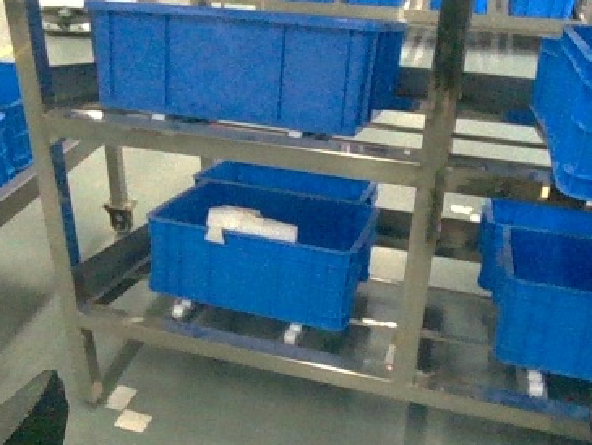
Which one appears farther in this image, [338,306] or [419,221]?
[338,306]

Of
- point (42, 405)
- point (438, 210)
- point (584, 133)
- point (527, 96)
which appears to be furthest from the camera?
point (527, 96)

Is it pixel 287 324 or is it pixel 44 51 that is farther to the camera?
pixel 287 324

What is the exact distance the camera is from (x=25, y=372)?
4.946 ft

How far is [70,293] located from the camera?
1.25 meters

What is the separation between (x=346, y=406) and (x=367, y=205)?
44.7cm

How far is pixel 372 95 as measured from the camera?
3.370ft

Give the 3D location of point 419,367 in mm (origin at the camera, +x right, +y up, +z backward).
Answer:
(291, -345, -1557)

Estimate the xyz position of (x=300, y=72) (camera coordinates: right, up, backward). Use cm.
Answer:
(0.7, 22.5, -98.7)

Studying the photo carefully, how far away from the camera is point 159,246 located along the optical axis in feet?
4.23

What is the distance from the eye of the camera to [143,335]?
4.107 feet

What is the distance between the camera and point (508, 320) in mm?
1163

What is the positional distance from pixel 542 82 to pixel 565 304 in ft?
1.55

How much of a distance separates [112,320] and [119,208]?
797mm

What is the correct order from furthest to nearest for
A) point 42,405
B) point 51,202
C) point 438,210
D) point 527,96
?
point 527,96, point 51,202, point 438,210, point 42,405

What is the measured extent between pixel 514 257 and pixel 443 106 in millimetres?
652

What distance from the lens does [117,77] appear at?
42.30 inches

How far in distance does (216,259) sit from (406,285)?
404 mm

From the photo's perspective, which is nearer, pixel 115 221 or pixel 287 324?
pixel 287 324

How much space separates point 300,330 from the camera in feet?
4.16

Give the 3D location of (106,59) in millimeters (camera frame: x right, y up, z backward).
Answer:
(-310, 267, -1070)

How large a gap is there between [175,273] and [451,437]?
66.2cm

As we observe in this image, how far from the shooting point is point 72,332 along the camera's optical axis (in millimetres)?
1296
